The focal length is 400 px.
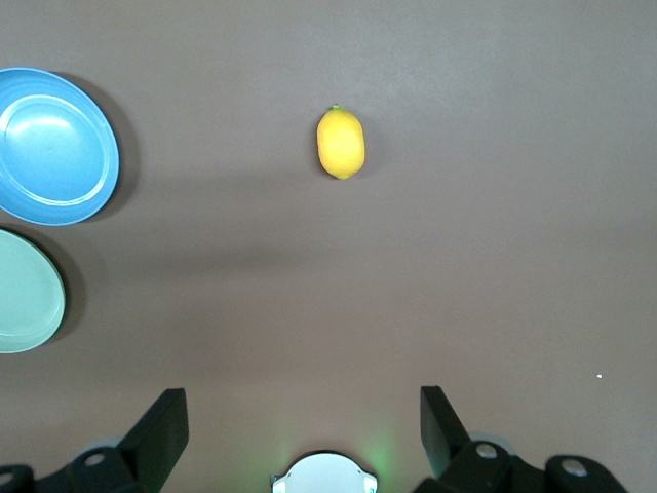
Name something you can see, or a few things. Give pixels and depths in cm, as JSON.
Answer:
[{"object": "lemon", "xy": [340, 143], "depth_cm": 48.4}]

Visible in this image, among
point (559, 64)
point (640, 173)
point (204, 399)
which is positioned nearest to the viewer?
point (559, 64)

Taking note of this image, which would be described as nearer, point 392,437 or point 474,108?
point 474,108

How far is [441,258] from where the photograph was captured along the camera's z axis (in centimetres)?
58.9

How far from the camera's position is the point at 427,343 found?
630 mm

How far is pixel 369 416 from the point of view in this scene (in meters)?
0.667

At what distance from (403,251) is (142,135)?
0.395 meters

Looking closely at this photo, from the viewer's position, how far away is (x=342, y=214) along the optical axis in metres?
0.565

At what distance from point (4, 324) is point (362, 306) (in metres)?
0.537

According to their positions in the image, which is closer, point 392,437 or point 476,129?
point 476,129

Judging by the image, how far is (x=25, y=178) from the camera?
0.526 metres

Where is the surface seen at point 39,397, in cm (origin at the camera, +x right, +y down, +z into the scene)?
(-47.2, 24.3, 63.7)

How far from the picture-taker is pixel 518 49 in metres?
0.508

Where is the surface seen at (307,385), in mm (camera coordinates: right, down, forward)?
(-38, 223, 645)

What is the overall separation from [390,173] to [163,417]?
472 millimetres

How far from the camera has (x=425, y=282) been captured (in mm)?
600

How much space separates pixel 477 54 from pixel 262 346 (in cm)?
51.4

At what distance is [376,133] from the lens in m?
0.534
